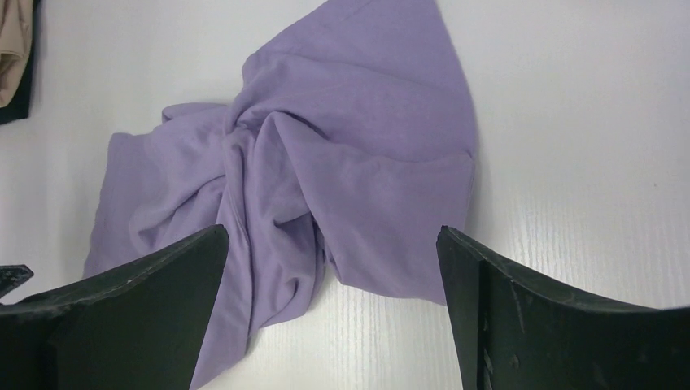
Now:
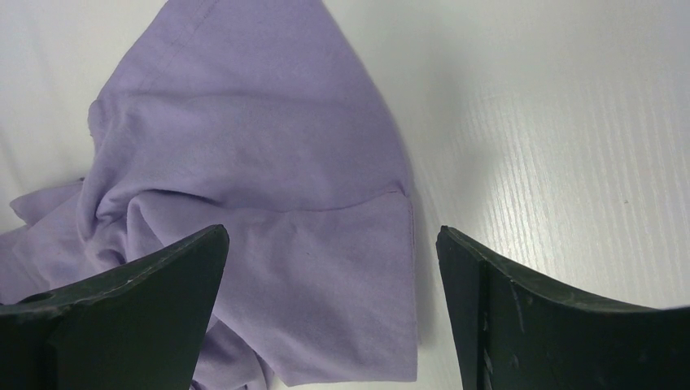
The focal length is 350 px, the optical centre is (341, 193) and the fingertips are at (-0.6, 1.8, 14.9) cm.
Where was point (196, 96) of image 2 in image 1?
[330, 61]
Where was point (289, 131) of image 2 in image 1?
[395, 95]
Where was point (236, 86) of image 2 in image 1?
[361, 61]
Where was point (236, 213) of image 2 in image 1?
[339, 145]
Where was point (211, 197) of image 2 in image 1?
[323, 130]
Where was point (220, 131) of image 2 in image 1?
[346, 84]
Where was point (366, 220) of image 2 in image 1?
[437, 170]
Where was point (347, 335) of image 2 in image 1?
[402, 250]
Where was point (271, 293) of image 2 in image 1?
[353, 203]
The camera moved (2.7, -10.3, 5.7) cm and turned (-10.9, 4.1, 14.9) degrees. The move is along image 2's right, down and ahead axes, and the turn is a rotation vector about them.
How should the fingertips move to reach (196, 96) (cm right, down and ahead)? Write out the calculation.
Same point in image 1: (330, 61)
Lens distortion: small
Corrected for the turn = (330, 61) rotated by (10.9, -4.1, -14.9) degrees = (256, -11)
Disparity in y = -11 − 96 = -107 px
Pixels from centre = -11 − 193 = -204 px
Depth = (focal length × move down − pixels from centre × move ahead) / disparity = (350 × (-10.3) − (-204) × 5.7) / (-107) = (-3605 − (-1162.8)) / (-107) = -2442.2 / (-107) = 22.8 cm
Right of the camera = (x − centre x) × depth / focal length = (196 − 341) × 22.8 / 350 = -9.4 cm
Down from the camera = (y − centre y) × depth / focal length = (96 − 193) × 22.8 / 350 = -6.3 cm
Offset = (right, down, depth) − fingertips = (-9.4, -6.3, 22.8) − (-0.6, 1.8, 14.9) = (-8.8, -8.1, 7.9) cm
Between the fingers? no
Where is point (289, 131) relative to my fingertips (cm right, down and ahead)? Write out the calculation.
Same point in image 1: (395, 95)
Lens distortion: small
Corrected for the turn = (395, 95) rotated by (10.9, -4.1, -14.9) degrees = (335, 11)
Disparity in y = 11 − 131 = -120 px
Pixels from centre = 11 − 193 = -182 px
Depth = (focal length × move down − pixels from centre × move ahead) / disparity = (350 × (-10.3) − (-182) × 5.7) / (-120) = (-3605 − (-1037.4)) / (-120) = -2567.6 / (-120) = 21.4 cm
Right of the camera = (x − centre x) × depth / focal length = (289 − 341) × 21.4 / 350 = -3.2 cm
Down from the camera = (y − centre y) × depth / focal length = (131 − 193) × 21.4 / 350 = -3.8 cm
Offset = (right, down, depth) − fingertips = (-3.2, -3.8, 21.4) − (-0.6, 1.8, 14.9) = (-2.6, -5.6, 6.5) cm
Between the fingers? no
